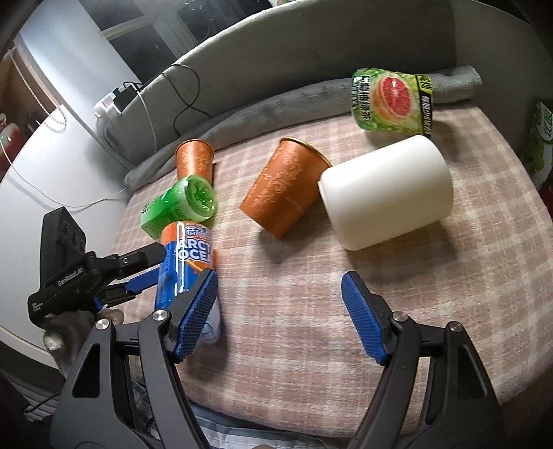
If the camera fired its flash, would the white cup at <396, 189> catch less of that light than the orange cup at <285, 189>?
No.
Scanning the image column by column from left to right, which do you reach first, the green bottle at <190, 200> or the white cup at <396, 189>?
The green bottle.
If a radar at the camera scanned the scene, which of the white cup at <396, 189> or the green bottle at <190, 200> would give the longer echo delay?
The green bottle.
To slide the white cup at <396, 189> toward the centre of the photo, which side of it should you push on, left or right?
Right.
